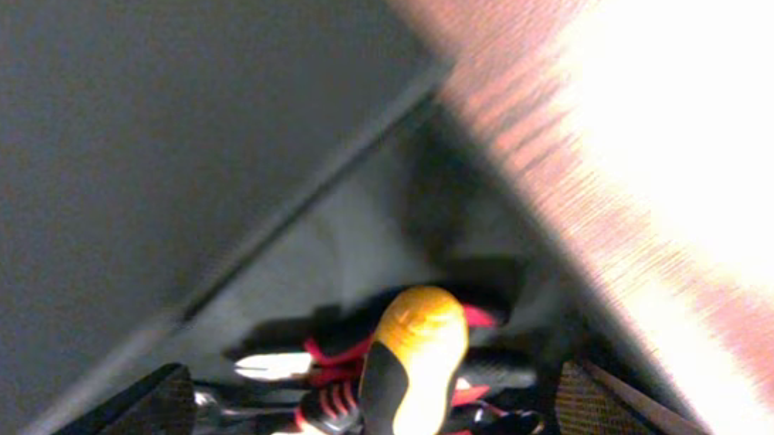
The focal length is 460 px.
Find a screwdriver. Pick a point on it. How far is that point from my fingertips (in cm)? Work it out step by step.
Where the fingertips would meet: at (375, 386), depth ≈ 9.5 cm
Screwdriver: at (417, 349), depth ≈ 12.9 cm
Forward = object depth - fingertip depth = 12.9 - 9.5 = 3.4 cm
Right of the fingertips ≈ 1.1 cm
Down from the fingertips ≈ 0.1 cm
Straight-line distance = √(forward² + right² + down²) = √(3.4² + 1.1² + 0.1²) = 3.6 cm
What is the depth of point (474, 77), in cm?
16.4
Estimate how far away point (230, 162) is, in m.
0.089
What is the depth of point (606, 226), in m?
0.190
